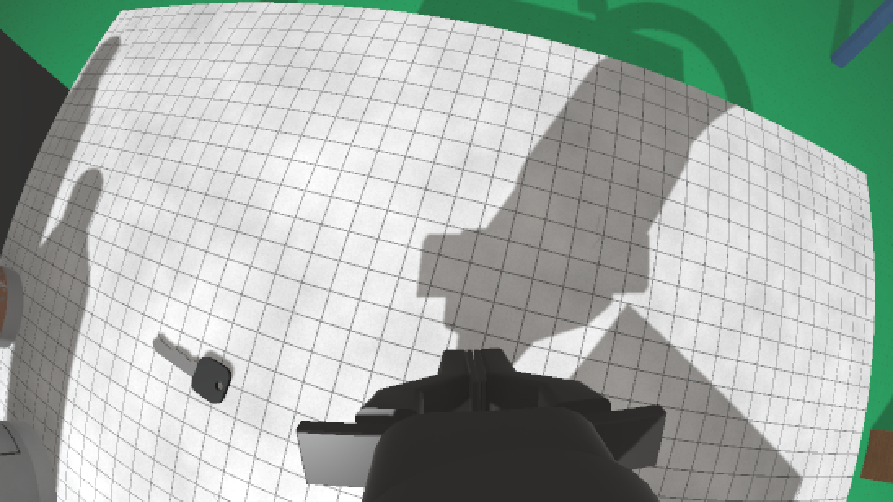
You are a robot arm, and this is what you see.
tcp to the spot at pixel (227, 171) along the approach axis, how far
Around 0.049 metres
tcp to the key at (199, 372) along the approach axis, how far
Around 0.010 metres
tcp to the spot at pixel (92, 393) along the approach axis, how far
Around 0.007 metres
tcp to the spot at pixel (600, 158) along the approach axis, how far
Around 0.045 metres
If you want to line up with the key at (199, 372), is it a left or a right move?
Left
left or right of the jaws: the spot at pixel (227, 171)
Left
